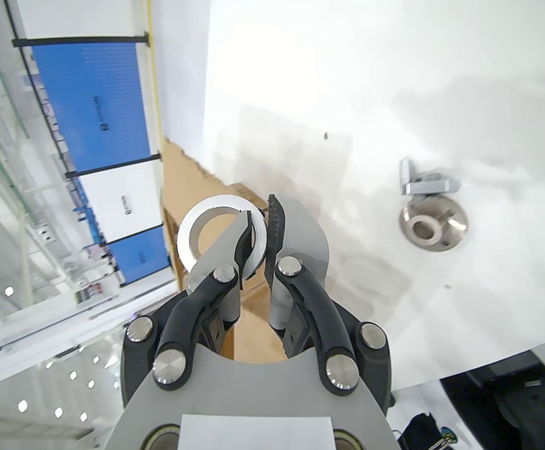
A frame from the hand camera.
Q: distance from camera to the spot at pixel (84, 10) in feet? Leave out the unit.
A: 5.5
Q: Range to the spot at pixel (125, 82) in feet? Leave out the unit.
A: 7.4
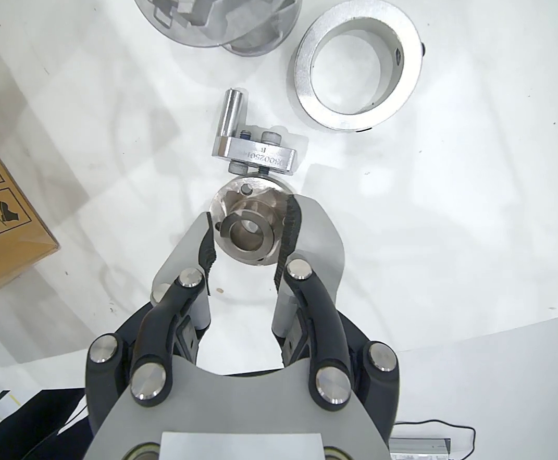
Q: distance from camera to the spot at pixel (174, 264) in feet? Leave out the unit.
A: 0.3
Q: Range to the small round steel hub at (248, 232) in feet? Leave out the unit.
A: 0.4
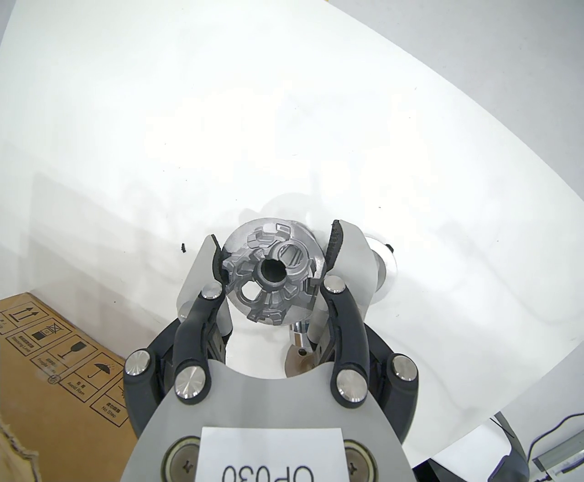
Q: distance from camera to the spot at pixel (284, 329) in feet? Leave out the unit.
A: 2.6
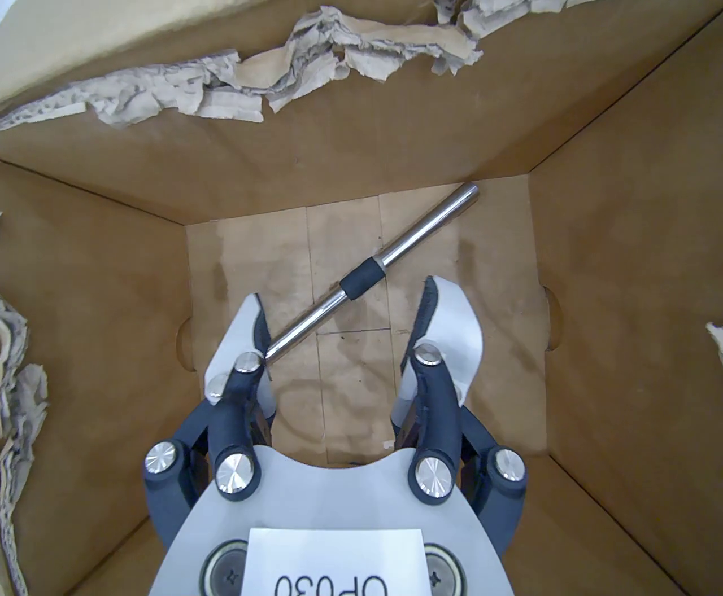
Q: distance from camera to the shiny metal rod at (417, 234) in feet? Leave out the unit.
A: 0.7
